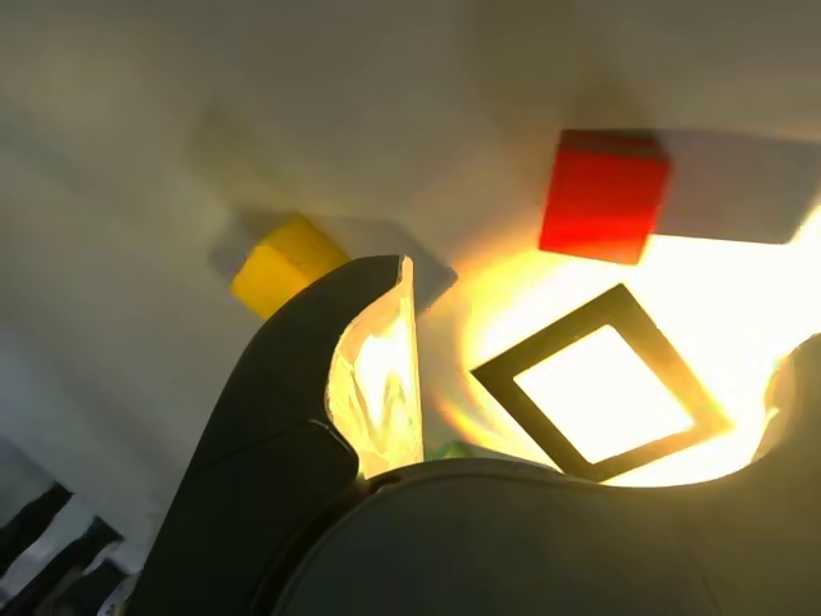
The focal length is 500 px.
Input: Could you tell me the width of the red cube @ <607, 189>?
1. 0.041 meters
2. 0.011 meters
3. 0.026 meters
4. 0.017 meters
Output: 1.
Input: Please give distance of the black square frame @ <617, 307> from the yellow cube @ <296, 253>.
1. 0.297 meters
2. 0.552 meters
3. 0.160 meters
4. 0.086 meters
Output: 3.
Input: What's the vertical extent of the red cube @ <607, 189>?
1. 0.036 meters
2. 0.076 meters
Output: 1.
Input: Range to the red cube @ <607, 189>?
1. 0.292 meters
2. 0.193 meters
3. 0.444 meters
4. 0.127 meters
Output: 2.
